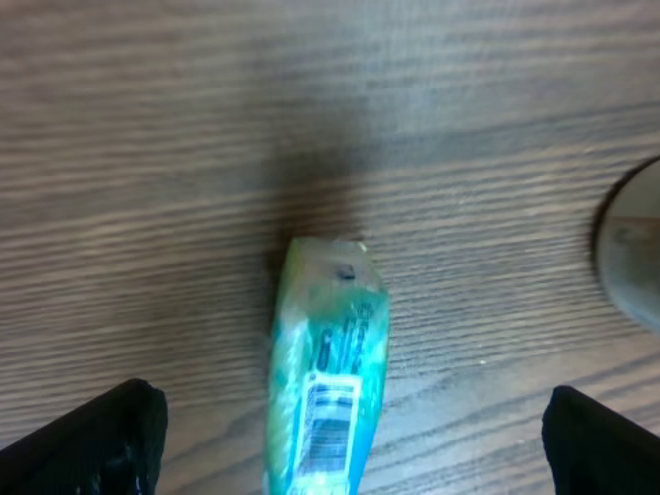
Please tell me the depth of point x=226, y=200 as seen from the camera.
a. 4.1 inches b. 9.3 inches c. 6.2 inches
c.

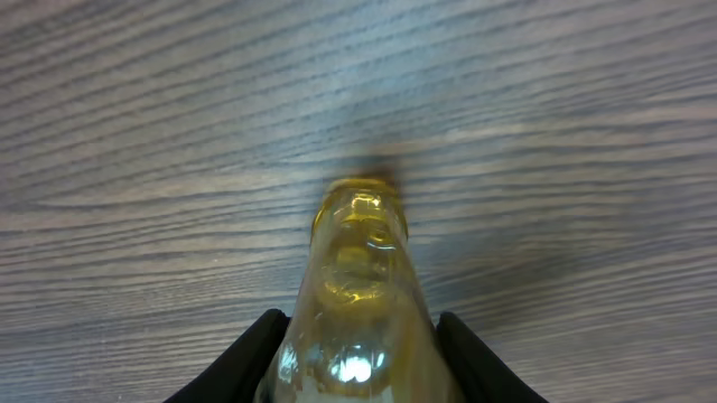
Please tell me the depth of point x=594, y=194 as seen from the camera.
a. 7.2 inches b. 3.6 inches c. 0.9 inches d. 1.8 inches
a.

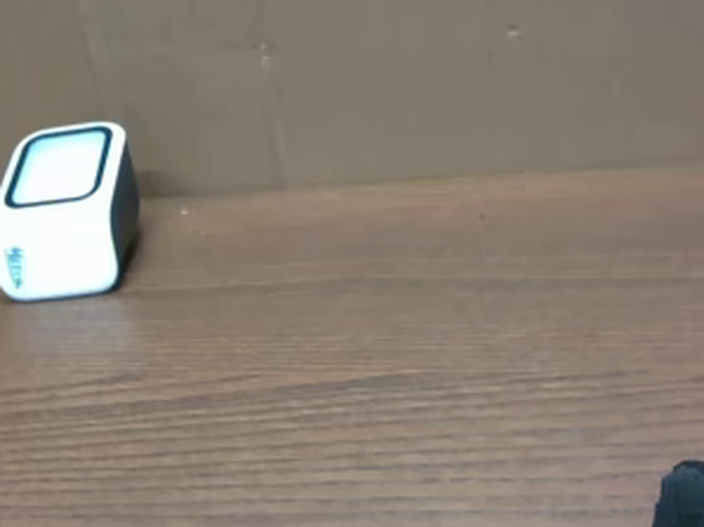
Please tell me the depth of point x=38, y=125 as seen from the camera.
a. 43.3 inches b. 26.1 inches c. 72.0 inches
b.

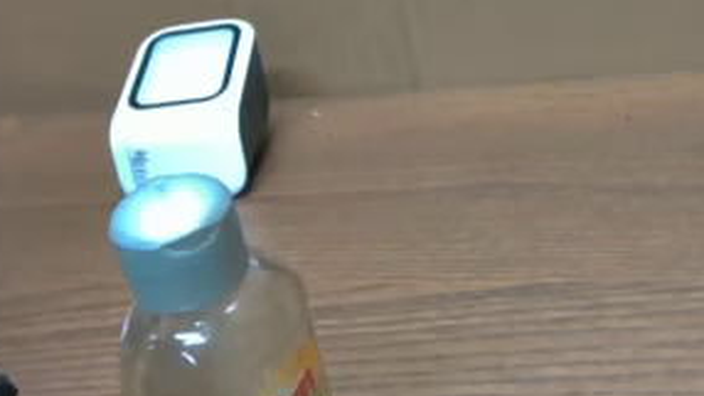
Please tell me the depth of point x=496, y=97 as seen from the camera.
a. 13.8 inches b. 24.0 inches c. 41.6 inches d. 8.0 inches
b.

